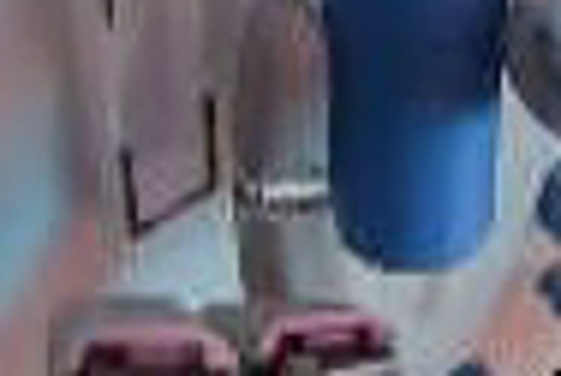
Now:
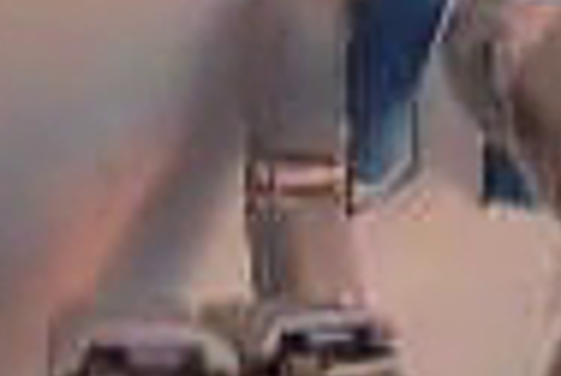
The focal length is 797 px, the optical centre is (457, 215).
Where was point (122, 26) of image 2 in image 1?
out of view
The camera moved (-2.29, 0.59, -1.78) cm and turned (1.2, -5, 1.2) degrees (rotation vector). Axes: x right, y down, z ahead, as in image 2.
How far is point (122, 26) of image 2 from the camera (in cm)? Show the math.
Match in image 1: out of view, so can't triangulate
Depth ~ 11.6 cm
